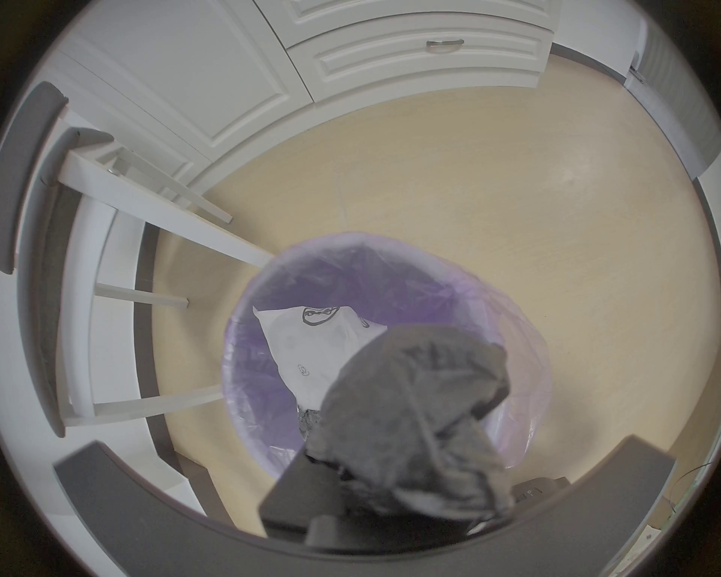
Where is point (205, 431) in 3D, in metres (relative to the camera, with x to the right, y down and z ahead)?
(-0.509, 0.469, 0.442)

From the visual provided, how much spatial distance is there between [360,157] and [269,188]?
11.11 inches

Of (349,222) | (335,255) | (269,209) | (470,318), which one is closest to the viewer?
(470,318)

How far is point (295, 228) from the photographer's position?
45.2 cm

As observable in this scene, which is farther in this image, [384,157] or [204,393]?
[384,157]

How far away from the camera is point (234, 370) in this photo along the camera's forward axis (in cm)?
15.6

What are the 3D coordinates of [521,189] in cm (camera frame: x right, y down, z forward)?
(35.6, -21.8, 32.3)

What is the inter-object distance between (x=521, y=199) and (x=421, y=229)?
23.8 centimetres

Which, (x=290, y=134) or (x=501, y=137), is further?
(x=290, y=134)

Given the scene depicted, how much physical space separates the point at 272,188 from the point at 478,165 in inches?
21.52

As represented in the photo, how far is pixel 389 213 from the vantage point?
0.394 m

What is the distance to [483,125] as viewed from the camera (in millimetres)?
366

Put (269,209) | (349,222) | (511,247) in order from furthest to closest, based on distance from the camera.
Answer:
1. (269,209)
2. (349,222)
3. (511,247)

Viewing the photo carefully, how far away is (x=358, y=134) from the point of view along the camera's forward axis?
0.458 meters

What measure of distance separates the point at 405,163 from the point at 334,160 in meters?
0.190

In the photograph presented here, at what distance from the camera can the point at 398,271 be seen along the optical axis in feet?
0.439

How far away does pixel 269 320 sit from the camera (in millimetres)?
125

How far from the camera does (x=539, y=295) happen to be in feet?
0.944

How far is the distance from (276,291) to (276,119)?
61.8cm

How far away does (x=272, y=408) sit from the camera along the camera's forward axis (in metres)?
0.169

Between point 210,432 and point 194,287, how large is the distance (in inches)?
18.88

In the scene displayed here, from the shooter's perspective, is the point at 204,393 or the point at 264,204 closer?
the point at 204,393

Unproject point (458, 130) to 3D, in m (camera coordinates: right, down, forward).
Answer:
(0.255, -0.410, 0.382)
